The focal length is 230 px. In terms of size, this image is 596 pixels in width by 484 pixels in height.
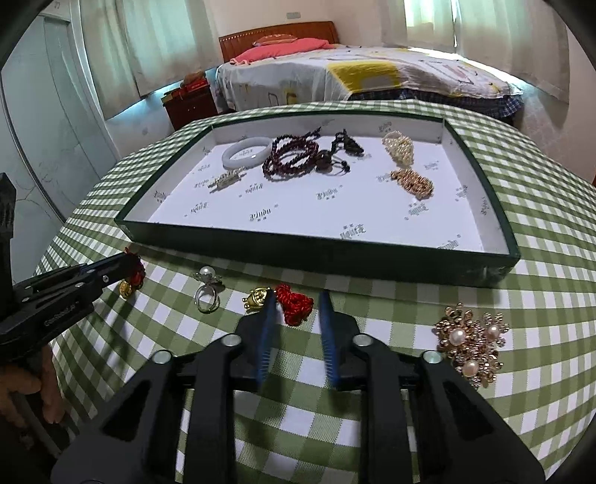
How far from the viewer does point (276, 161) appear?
221 mm

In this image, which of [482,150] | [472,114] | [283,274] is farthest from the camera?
[472,114]

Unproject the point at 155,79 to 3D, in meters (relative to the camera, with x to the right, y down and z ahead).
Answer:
(-1.378, -1.557, 1.479)

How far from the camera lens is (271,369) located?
109mm

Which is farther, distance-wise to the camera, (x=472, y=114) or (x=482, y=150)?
(x=472, y=114)

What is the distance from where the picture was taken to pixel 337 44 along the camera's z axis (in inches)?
69.63

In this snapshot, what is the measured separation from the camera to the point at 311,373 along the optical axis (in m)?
0.104

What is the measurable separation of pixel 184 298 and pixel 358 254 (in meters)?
0.122

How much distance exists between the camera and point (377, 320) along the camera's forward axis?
0.117 m

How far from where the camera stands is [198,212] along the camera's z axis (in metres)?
0.209

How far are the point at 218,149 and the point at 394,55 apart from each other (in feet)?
3.380

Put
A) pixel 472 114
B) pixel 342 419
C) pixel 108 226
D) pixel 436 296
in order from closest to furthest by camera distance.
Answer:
pixel 342 419 → pixel 436 296 → pixel 108 226 → pixel 472 114

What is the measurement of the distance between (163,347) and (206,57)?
8.195 ft

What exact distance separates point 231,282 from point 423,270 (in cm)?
12.2

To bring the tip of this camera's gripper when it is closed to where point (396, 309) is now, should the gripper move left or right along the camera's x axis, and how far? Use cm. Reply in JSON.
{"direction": "right", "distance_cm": 5.5}

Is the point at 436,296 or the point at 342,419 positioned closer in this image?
the point at 342,419

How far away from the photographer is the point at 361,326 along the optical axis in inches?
4.61

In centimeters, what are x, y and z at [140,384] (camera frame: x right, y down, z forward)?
(-4.5, 4.1, 4.4)

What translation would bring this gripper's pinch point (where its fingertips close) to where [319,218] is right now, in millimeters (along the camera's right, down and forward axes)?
(15, -53, 46)

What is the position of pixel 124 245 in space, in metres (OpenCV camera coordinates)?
(-0.194, 0.006, 0.204)

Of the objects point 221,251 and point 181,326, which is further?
point 221,251

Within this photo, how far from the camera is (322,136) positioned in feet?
0.894

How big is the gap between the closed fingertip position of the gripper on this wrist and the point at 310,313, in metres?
0.008

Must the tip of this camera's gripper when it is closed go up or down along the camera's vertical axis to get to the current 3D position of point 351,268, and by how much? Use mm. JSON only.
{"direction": "up", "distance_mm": 20}

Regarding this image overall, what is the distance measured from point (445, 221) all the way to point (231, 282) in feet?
0.543

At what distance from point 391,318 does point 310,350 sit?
0.049 m

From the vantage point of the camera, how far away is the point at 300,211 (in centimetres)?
18.4
